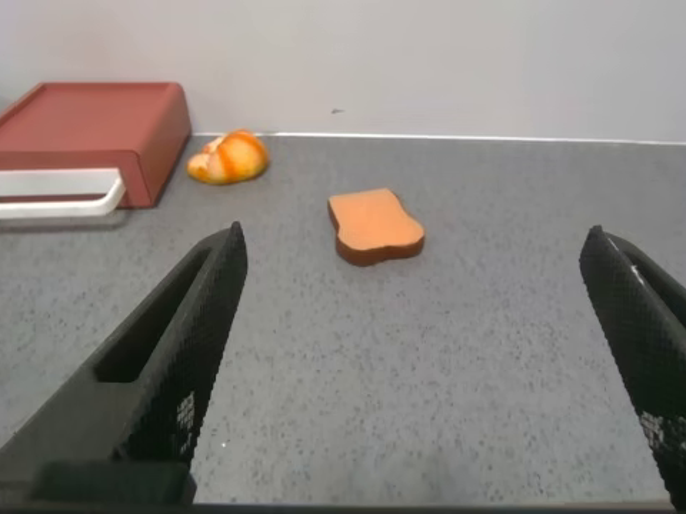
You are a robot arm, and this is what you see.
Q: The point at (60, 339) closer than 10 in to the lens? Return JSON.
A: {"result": false}
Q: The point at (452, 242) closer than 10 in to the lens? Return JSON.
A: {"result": false}
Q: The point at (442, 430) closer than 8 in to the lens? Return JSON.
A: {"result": false}
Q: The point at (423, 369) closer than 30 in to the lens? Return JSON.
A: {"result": true}
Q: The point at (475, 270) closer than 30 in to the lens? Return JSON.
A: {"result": true}
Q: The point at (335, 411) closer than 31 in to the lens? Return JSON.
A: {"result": true}
